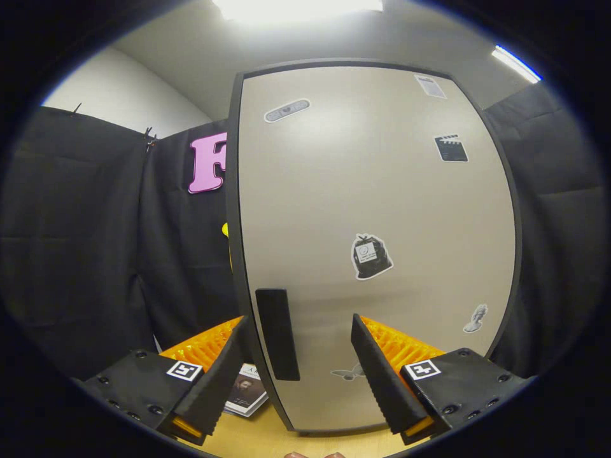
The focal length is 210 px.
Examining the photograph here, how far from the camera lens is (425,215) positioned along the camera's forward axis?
0.185 metres

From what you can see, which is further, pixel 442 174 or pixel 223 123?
pixel 223 123

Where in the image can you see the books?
(245,391)

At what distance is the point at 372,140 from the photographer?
0.642ft

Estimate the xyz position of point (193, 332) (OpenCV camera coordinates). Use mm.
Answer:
(-570, 597, 806)

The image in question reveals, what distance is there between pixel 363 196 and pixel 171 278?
100.0 centimetres

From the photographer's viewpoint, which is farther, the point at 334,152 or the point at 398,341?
the point at 334,152

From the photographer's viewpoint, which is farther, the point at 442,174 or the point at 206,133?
the point at 206,133

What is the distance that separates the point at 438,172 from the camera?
0.185 m

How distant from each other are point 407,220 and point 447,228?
0.052 meters

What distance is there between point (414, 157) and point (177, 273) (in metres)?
1.033

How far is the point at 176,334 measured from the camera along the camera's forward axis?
0.787m

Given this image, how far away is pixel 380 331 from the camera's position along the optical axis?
0.110 metres

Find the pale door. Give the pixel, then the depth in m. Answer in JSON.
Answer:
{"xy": [377, 191], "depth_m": 0.192}

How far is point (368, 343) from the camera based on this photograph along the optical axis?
100 millimetres

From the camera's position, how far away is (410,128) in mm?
191

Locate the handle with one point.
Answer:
(278, 333)

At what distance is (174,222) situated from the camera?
87.5 centimetres

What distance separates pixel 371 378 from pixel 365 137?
23.9 centimetres

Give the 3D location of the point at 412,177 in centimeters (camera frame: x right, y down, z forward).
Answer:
(11.2, -6.2, 18.9)
